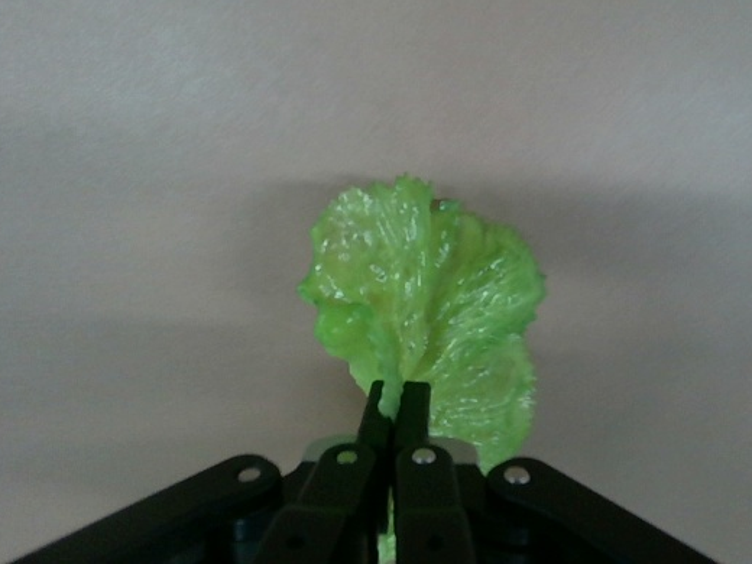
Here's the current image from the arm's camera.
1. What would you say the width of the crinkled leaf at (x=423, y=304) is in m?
0.077
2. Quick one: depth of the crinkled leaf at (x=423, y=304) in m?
0.157
